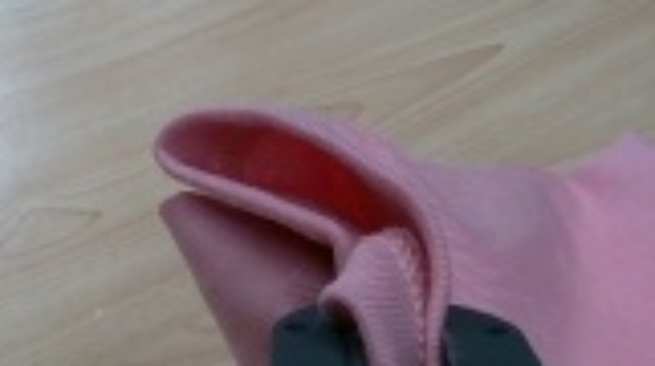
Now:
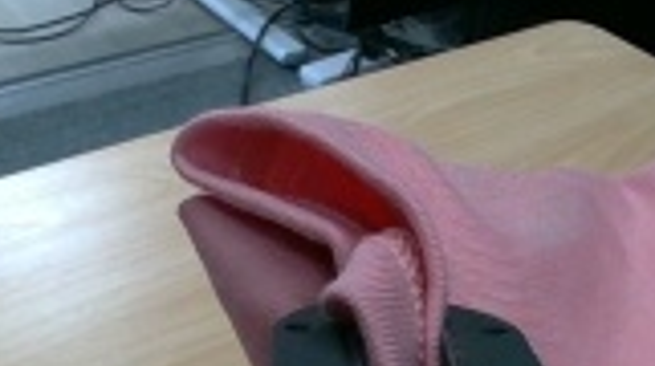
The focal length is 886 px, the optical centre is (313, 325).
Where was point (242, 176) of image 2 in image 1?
moved
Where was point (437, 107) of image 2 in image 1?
out of view
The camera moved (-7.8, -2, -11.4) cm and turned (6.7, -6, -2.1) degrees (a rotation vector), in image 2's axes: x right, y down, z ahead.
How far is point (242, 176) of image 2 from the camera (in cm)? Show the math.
Same point in image 1: it moved, so can't triangulate
Depth ≈ 15.4 cm
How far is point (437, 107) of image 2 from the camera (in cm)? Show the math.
Same point in image 1: out of view, so can't triangulate
Depth ≈ 53.1 cm
